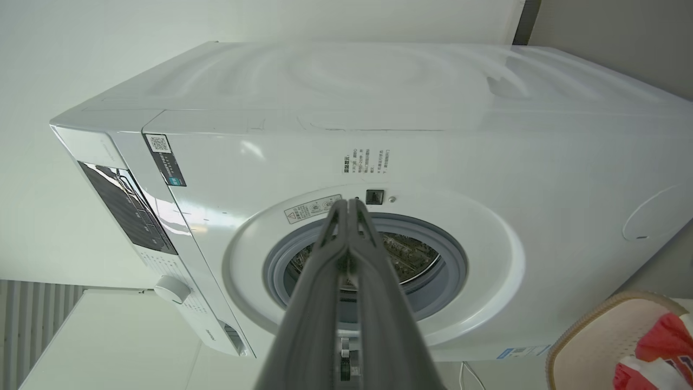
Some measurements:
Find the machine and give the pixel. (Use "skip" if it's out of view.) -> (433, 162)
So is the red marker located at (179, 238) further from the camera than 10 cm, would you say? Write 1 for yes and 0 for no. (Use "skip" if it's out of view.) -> skip
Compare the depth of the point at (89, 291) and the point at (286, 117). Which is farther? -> The point at (89, 291).
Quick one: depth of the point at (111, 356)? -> Roughly 110.3 cm.
